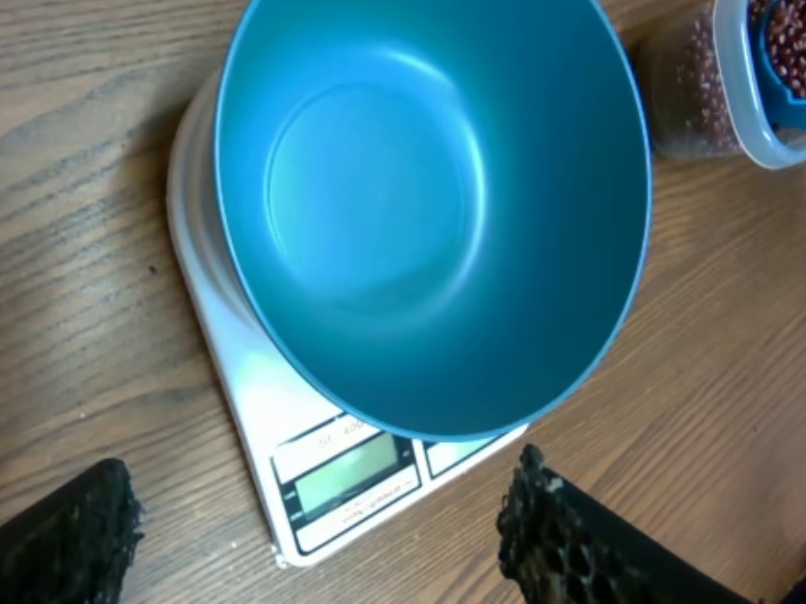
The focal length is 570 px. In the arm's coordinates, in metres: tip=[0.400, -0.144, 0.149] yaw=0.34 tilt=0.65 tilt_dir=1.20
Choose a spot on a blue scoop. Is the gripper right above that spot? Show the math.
Blue scoop: at (796, 113)
Spot straight below the gripper: (161, 377)
Error right in the picture ≈ 0.332 m
Error up in the picture ≈ 0.139 m
Picture right, in the arm's axes = (cos(yaw), sin(yaw)) = (cos(0.34), sin(0.34)) = (0.943, 0.333)
Picture up, in the arm's axes = (-sin(yaw), cos(yaw)) = (-0.333, 0.943)
Move = error right × picture right + error up × picture up = 0.332 × (0.943, 0.333) + 0.139 × (-0.333, 0.943) = (0.267, 0.242) m
Goal = tip + move = (0.400, -0.144) + (0.267, 0.242) = (0.667, 0.098) m
Length of the move = √(0.267² + 0.242²) = 0.360 m
Lined up (within 0.02 m)? 0.360 ≥ 0.02, so no
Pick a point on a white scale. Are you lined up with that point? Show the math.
White scale: at (343, 473)
Spot straight below the gripper: (161, 377)
Error right in the picture ≈ 0.077 m
Error up in the picture ≈ -0.044 m
Picture right, in the arm's axes = (cos(yaw), sin(yaw)) = (cos(0.34), sin(0.34)) = (0.943, 0.333)
Picture up, in the arm's axes = (-sin(yaw), cos(yaw)) = (-0.333, 0.943)
Move = error right × picture right + error up × picture up = 0.077 × (0.943, 0.333) + (-0.044) × (-0.333, 0.943) = (0.087, -0.016) m
Goal = tip + move = (0.400, -0.144) + (0.087, -0.016) = (0.487, -0.160) m
Length of the move = √(0.087² + (-0.016)²) = 0.088 m
Lined up (within 0.02 m)? 0.088 ≥ 0.02, so no
